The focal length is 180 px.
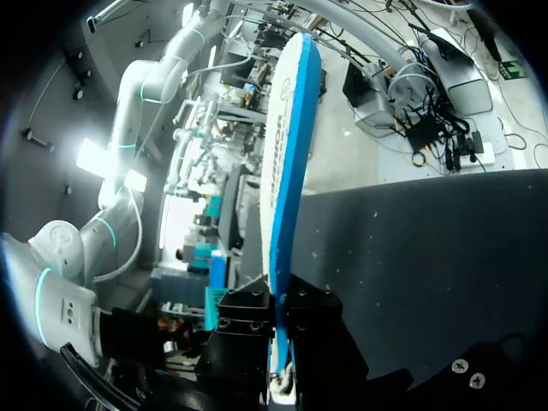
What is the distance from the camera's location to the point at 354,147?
1212 millimetres

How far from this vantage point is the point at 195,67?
3346mm

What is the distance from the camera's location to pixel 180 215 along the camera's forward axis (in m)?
4.090

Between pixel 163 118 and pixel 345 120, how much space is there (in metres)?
4.312

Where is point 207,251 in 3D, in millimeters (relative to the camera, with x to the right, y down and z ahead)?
(-815, 474, 1933)

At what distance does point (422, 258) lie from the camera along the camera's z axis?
0.444 ft

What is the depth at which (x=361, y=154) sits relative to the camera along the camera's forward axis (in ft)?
3.674

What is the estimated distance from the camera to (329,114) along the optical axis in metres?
1.603

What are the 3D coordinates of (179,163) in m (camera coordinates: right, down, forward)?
(-0.812, -0.377, 1.290)

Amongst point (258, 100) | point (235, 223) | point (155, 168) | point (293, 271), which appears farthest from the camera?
point (155, 168)

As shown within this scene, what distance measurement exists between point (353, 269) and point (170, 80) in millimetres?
600

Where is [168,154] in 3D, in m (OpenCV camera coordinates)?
(-2.834, -1.426, 3.871)

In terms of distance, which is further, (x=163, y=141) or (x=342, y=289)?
(x=163, y=141)

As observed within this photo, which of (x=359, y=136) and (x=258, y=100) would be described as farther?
(x=258, y=100)

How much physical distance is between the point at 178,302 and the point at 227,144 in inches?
122.54

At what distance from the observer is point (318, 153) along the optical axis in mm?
1699

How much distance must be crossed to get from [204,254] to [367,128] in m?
1.971

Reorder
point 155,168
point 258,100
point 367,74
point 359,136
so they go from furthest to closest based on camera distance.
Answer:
1. point 155,168
2. point 258,100
3. point 359,136
4. point 367,74

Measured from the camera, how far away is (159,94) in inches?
13.33

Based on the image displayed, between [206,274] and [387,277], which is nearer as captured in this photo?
[387,277]

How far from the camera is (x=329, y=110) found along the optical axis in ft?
5.319

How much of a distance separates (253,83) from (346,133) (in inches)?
50.09

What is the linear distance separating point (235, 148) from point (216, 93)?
2254 mm
